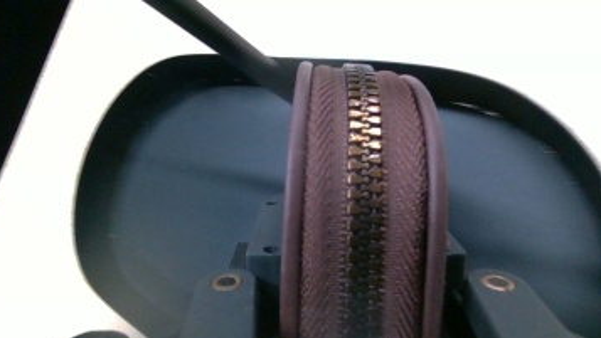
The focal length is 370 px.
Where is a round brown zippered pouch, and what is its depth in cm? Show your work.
Position in the image: (366, 189)
Endpoints: (285, 231), (445, 237)
Span in the image = √((445 − 285)² + (237 − 231)²) = 160 px
Real span ≈ 2.9 cm
Depth = focal length × real span / span in the image = 370 × 2.9 / 160 = 6.7 cm
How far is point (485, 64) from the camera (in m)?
0.154
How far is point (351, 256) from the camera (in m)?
0.067
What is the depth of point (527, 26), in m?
0.149
